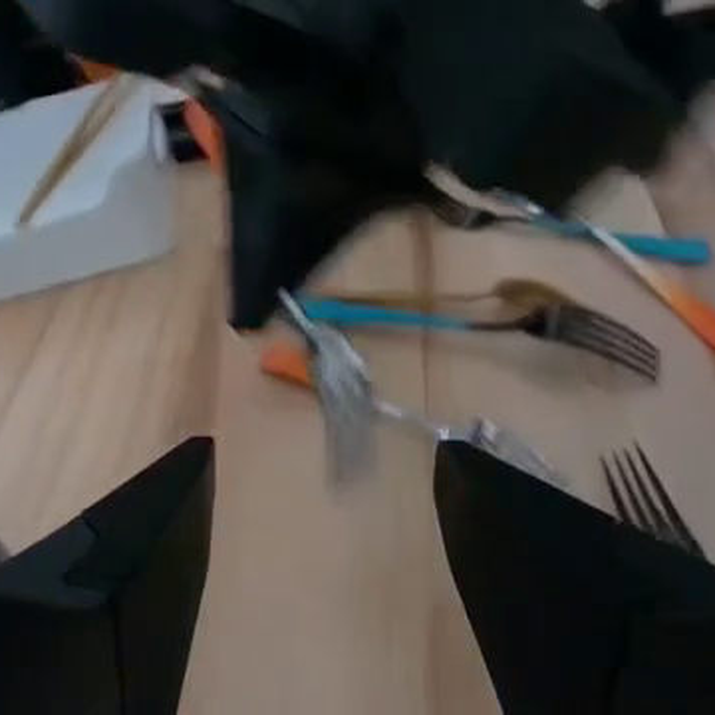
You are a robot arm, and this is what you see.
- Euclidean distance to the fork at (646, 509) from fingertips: 215 millimetres
